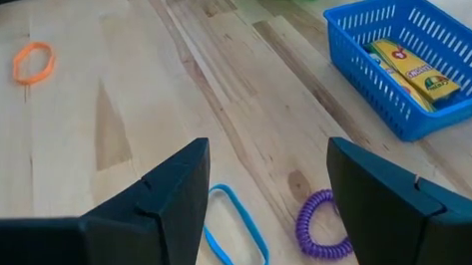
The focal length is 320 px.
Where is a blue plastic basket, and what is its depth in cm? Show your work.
Position in the image: (427, 64)
Opposite edges: (367, 99), (457, 21)
Size in pixels = sqrt((457 - 367)^2 + (99 - 21)^2) = 119 px
Real size: about 11.8 cm
Distance from the camera = focal length * real size / size in pixels = 320 * 11.8 / 119 = 31.7 cm
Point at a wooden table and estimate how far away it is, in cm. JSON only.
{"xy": [149, 84], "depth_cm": 34.7}
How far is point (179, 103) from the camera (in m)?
0.327
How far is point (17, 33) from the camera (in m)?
0.420
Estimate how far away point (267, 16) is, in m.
0.428
